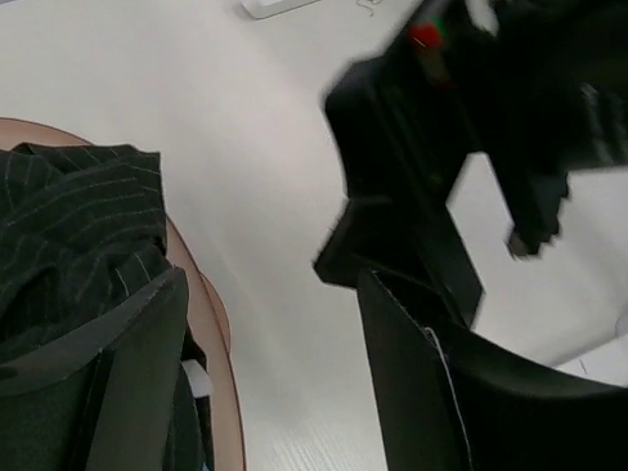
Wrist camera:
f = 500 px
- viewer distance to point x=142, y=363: 10 cm
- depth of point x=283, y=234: 47 cm
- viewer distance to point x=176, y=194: 47 cm
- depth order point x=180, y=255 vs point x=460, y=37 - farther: point x=180, y=255
